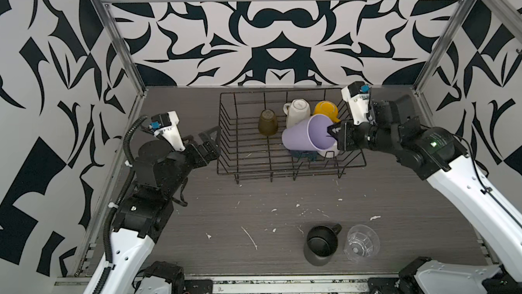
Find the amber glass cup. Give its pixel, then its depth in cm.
(268, 123), 101.9 cm
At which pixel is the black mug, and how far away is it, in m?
(321, 241), 0.833 m
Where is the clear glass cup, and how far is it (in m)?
(362, 243), 0.832 m
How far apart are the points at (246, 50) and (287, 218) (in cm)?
63.8
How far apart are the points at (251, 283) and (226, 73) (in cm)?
77.8
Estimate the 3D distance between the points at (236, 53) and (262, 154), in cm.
41.7
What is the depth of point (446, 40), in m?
1.08
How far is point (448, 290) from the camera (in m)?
0.57
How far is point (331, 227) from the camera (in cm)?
78.1
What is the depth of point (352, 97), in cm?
63.4
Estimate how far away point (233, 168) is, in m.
0.97
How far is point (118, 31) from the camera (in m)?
1.06
